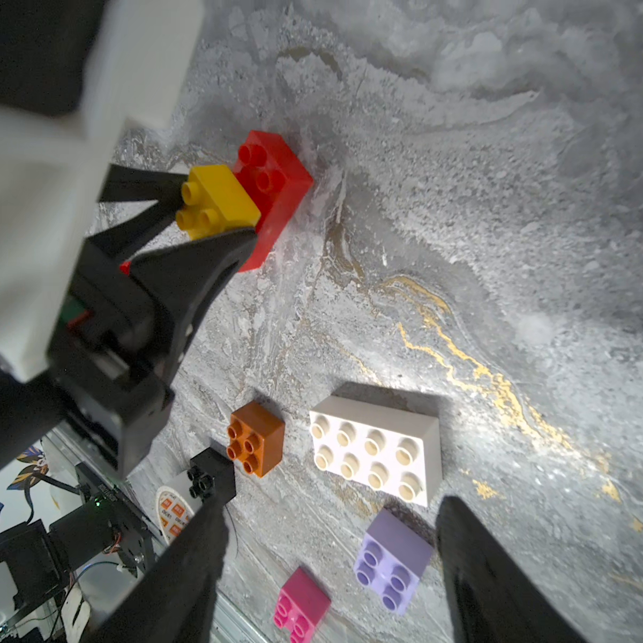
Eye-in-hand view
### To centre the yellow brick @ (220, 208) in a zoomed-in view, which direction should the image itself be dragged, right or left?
right

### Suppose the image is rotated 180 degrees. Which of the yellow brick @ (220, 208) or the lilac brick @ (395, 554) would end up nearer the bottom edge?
the yellow brick

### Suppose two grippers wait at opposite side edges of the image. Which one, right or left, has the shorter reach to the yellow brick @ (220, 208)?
left

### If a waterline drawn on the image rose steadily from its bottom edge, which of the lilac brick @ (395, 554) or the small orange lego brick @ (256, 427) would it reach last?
the small orange lego brick

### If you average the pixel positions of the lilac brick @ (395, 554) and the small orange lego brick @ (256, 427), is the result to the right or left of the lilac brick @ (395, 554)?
left

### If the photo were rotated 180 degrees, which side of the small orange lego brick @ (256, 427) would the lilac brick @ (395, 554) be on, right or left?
left

